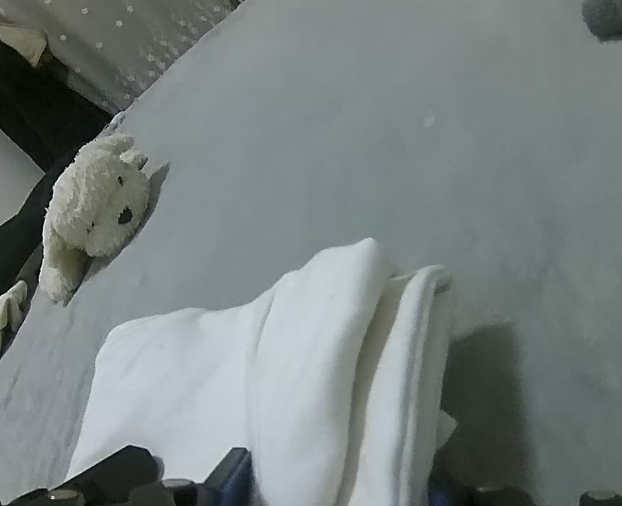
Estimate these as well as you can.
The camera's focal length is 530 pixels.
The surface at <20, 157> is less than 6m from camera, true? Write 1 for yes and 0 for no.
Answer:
1
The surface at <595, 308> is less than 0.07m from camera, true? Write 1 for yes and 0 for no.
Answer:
0
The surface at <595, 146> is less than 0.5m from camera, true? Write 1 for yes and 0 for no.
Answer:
1
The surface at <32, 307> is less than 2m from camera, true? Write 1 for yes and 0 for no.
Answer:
1
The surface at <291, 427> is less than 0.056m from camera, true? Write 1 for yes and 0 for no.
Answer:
0
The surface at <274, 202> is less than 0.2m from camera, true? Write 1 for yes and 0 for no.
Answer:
0
